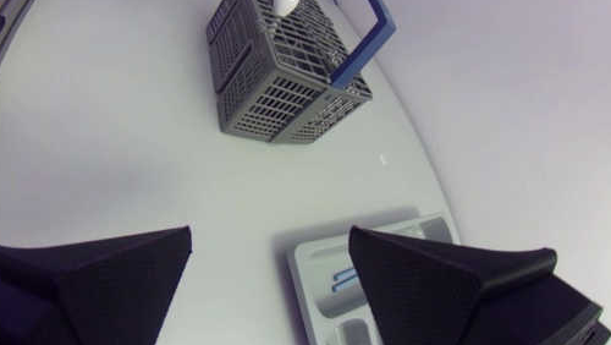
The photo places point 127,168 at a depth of 216 mm.
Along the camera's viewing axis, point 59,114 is 183 mm out.
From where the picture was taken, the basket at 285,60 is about 241 mm away.
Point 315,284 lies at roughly 294 mm from the camera.
